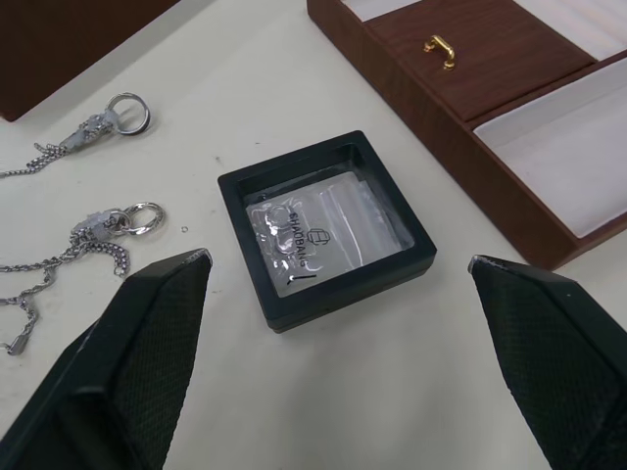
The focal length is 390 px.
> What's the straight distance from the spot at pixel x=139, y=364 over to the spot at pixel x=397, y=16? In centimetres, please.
20.7
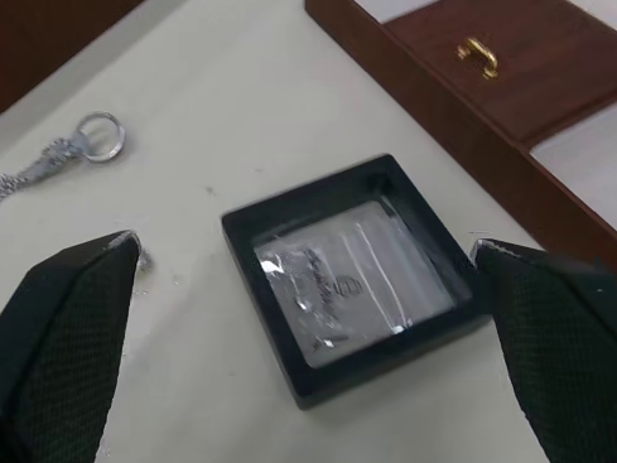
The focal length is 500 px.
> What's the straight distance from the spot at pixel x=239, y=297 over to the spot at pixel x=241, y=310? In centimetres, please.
0.6
